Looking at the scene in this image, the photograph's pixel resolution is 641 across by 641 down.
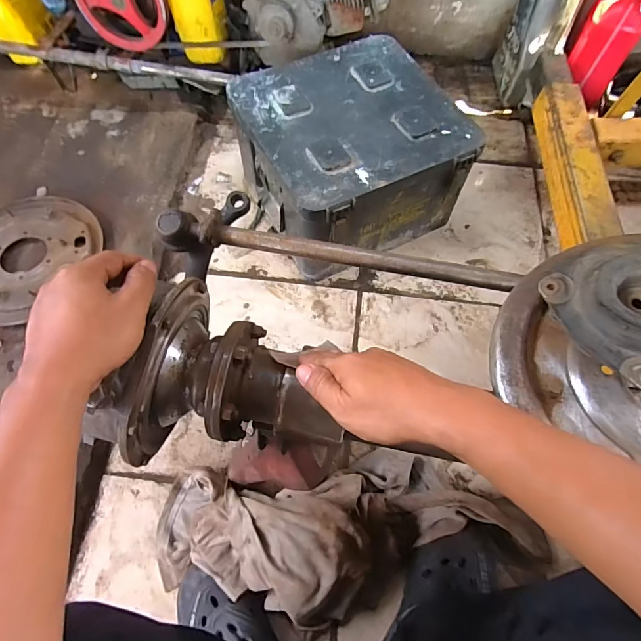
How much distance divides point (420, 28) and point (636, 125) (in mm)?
586

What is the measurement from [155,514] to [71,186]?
723 millimetres

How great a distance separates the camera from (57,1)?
903 mm

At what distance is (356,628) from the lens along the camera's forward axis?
56.5 cm

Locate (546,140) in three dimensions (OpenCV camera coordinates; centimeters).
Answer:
(46.6, -37.1, 81.6)

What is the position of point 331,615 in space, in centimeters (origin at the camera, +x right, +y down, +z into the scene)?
(1.5, 39.9, 53.5)

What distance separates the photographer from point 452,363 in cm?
75.5

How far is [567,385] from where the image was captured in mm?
363

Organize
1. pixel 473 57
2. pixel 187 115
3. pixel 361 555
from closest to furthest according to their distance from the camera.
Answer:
pixel 361 555
pixel 187 115
pixel 473 57

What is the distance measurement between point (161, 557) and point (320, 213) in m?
0.578

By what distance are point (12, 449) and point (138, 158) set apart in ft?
2.834

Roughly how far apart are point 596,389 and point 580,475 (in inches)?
6.45

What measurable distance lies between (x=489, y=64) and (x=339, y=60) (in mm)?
576

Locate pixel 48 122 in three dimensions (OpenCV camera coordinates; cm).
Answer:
(-65.0, -47.3, 94.4)

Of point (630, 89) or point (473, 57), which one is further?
point (473, 57)

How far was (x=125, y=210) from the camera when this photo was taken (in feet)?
2.796

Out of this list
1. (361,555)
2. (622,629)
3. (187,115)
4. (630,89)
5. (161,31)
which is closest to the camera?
(622,629)

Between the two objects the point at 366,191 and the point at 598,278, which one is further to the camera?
the point at 366,191

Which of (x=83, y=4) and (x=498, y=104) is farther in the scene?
(x=498, y=104)

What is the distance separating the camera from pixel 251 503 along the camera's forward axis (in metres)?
0.590

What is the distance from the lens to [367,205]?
0.667m

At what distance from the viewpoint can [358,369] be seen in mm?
296

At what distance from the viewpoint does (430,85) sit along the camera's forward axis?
74.3 centimetres
